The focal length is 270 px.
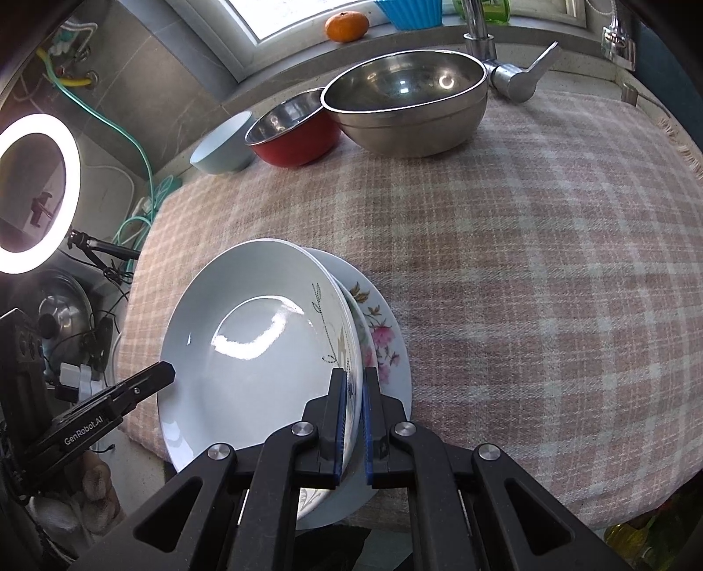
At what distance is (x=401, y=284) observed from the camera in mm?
183

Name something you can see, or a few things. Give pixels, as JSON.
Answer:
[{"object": "floral plate", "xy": [382, 347]}]

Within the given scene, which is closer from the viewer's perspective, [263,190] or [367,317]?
[367,317]

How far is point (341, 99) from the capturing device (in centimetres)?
19.9

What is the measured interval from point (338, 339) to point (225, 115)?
1.760 ft

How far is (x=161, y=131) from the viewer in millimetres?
401

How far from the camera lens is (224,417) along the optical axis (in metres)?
0.17

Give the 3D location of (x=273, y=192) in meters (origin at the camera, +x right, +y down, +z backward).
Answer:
(-0.086, -0.122, -0.269)

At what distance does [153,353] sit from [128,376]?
96mm

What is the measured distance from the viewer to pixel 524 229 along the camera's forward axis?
0.16 m

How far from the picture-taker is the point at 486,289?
16.1 centimetres

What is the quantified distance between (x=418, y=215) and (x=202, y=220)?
0.28 m

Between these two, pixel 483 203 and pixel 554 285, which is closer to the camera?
pixel 554 285

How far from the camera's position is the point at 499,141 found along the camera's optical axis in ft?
0.62

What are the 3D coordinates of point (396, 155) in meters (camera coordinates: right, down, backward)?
(0.036, -0.123, -0.196)

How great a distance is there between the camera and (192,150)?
0.46 m

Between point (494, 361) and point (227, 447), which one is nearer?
point (227, 447)

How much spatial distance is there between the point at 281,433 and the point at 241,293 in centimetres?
13.7
